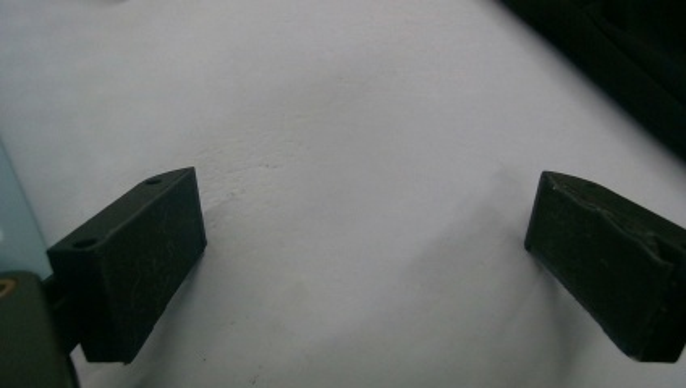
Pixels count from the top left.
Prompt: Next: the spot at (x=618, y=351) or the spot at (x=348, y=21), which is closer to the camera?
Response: The spot at (x=618, y=351)

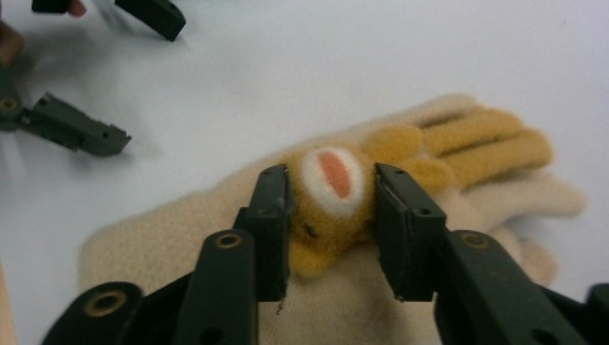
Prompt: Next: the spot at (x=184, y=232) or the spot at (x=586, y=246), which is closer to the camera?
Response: The spot at (x=184, y=232)

